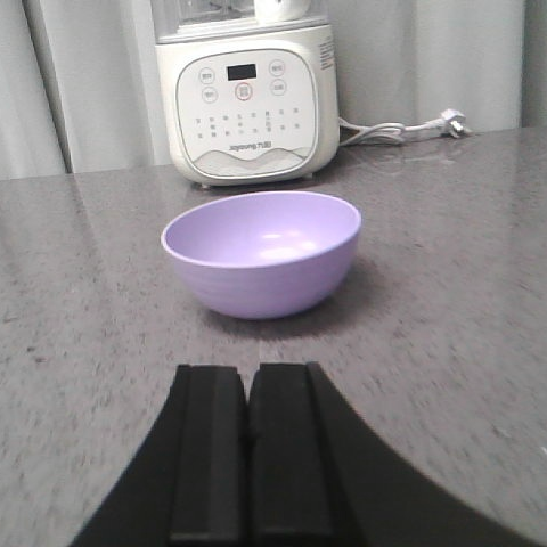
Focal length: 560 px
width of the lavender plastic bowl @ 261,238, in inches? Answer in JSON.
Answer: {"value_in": 4.4}
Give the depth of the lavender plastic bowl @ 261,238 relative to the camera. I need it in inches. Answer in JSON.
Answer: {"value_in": 17.1}
